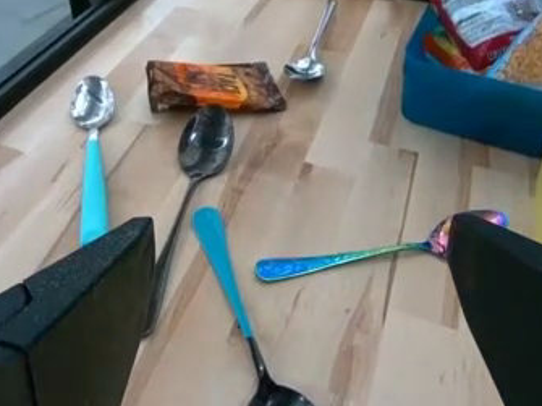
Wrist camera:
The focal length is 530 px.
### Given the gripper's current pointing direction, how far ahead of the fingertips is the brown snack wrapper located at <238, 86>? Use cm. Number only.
38

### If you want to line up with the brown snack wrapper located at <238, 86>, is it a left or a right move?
left

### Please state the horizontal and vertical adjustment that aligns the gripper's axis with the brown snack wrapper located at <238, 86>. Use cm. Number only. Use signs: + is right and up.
(-3, -6)

